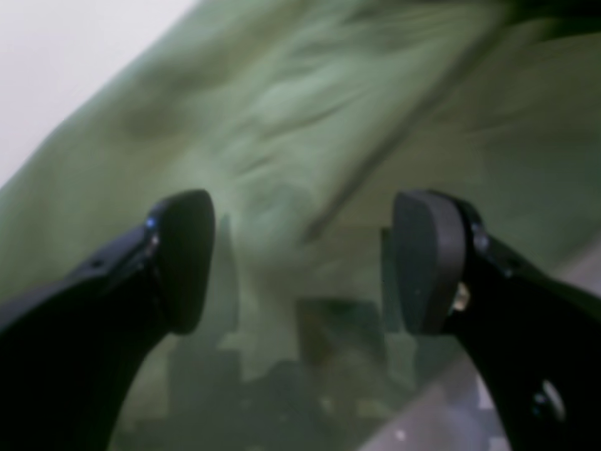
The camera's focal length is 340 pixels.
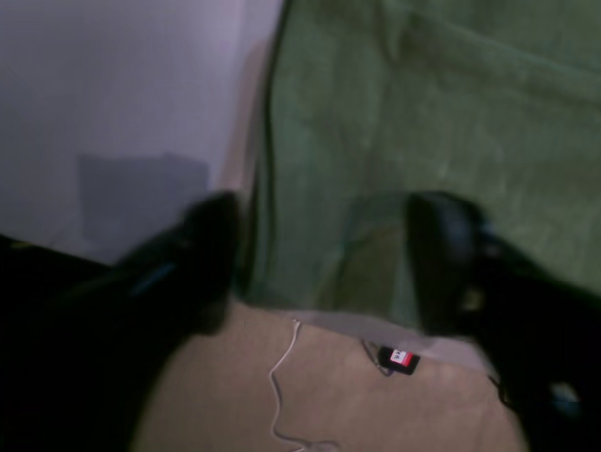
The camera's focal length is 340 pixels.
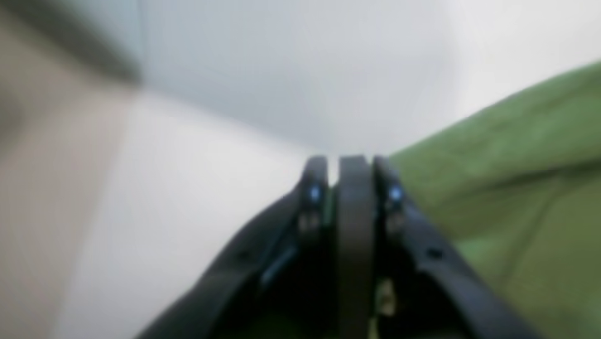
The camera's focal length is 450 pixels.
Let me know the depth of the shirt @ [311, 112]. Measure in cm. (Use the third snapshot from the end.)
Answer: 15.8
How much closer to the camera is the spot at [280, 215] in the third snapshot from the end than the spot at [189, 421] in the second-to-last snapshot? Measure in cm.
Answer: 95.7
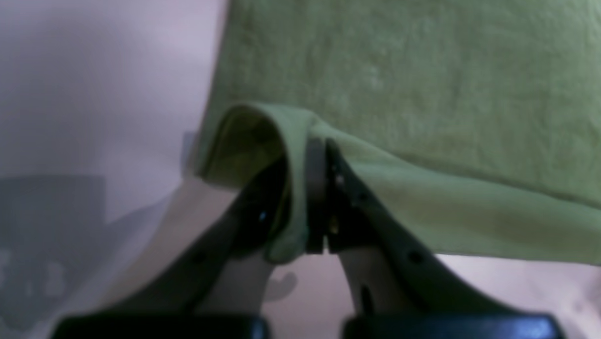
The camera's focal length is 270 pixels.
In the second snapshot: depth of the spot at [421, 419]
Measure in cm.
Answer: 102.2
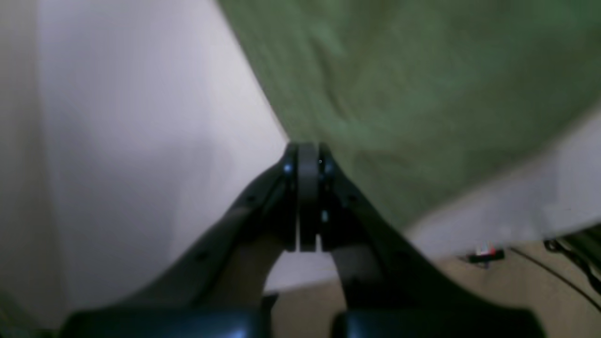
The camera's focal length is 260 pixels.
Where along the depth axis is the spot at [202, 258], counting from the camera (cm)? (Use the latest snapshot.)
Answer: 6.2
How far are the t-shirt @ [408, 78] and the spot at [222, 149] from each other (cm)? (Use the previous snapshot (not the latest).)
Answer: 11.9
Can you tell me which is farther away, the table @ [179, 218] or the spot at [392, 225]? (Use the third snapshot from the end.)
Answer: table @ [179, 218]
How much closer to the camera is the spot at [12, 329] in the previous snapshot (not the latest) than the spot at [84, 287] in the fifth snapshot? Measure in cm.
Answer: 12.9
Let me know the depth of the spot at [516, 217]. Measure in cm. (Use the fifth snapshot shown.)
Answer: 16.2
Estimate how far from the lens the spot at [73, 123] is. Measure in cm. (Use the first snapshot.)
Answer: 15.9
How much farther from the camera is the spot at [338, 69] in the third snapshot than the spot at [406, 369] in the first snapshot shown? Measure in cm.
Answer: 10.6
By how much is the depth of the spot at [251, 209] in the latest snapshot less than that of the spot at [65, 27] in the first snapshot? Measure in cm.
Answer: 8.7
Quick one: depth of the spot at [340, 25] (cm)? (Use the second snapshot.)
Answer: 10.5
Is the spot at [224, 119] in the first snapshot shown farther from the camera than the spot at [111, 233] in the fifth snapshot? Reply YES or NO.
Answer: NO.
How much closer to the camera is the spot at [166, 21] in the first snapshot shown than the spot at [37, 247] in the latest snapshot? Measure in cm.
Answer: 9.9
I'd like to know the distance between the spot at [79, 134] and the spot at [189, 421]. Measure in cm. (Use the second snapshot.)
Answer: 120.8
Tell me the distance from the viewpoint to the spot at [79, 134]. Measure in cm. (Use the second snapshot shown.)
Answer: 13.2
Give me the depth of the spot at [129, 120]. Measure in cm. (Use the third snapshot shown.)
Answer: 26.9
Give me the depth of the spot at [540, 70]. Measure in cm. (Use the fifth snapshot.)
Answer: 14.2
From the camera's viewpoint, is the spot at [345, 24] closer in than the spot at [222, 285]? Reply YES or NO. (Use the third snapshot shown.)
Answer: NO.
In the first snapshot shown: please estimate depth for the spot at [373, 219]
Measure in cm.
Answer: 15.2
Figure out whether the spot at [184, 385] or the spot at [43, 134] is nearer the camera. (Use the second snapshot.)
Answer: spot at [43, 134]
